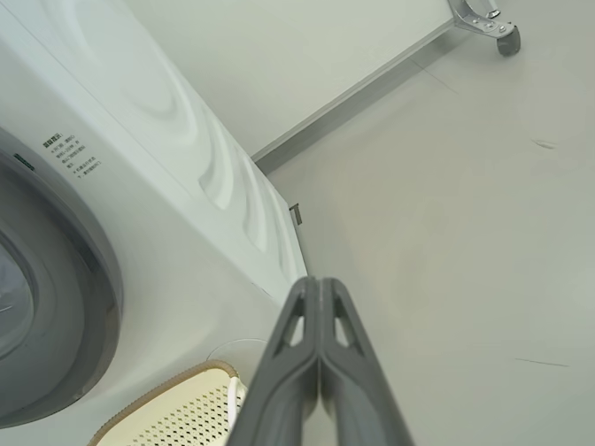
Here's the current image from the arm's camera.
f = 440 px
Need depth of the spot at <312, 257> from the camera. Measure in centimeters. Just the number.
85.1
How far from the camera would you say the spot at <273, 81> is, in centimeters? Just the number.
105.0
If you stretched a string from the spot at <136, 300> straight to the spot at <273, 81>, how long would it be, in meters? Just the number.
0.693
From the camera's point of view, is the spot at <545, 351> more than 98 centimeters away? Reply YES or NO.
NO
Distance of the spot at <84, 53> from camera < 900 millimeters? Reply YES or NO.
YES
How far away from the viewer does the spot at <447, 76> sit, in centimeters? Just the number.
102.9
